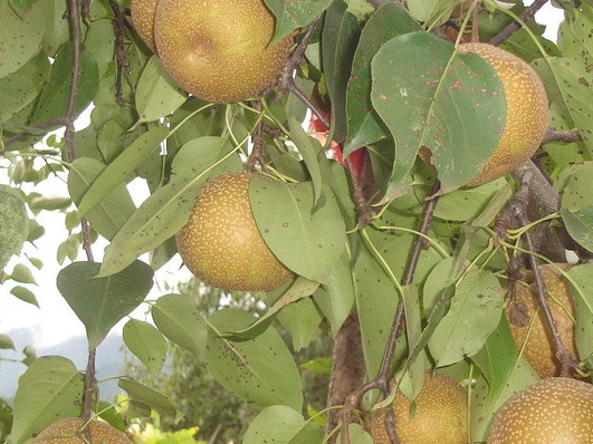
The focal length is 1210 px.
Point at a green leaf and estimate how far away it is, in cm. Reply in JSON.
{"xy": [436, 108], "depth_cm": 65.5}
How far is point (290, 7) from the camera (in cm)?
68.3
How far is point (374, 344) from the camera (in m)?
0.845
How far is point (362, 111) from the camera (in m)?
0.705
